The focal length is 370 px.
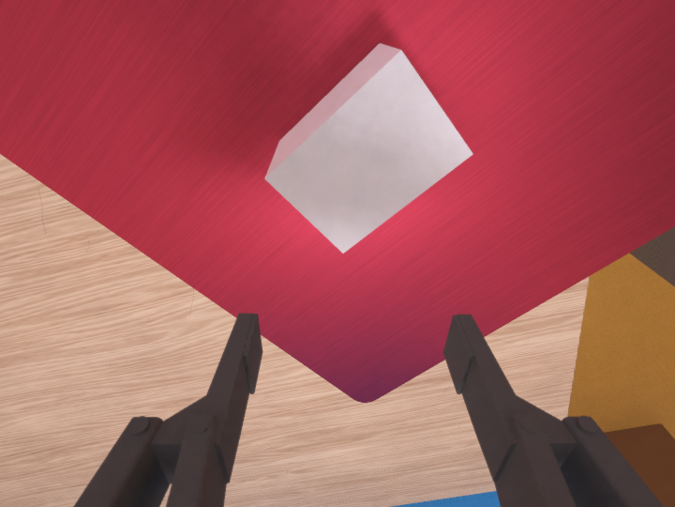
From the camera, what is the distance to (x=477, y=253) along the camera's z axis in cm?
26.5

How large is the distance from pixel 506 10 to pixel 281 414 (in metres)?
0.360

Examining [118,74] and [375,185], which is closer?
[375,185]

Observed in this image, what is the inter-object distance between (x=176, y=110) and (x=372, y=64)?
11.6 centimetres

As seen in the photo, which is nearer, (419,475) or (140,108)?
(140,108)

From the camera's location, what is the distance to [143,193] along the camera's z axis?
0.233 meters

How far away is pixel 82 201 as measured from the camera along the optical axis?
9.25 inches

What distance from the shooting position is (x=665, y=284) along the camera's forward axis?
1153mm

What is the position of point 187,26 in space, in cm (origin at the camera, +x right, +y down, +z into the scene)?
(-7.7, -11.6, 18.7)

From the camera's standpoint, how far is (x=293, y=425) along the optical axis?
0.370 metres

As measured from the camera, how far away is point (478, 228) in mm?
254

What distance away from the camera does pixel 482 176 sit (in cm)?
23.4

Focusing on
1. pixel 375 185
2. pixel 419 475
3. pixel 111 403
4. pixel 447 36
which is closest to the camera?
pixel 375 185

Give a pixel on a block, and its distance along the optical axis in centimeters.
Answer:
[366, 149], 15.9 centimeters

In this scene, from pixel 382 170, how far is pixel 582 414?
5.931 feet

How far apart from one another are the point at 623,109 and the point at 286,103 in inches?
7.79

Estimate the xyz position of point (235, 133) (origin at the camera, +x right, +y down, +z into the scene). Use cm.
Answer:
(-6.0, -7.1, 21.6)

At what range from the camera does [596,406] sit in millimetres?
1477
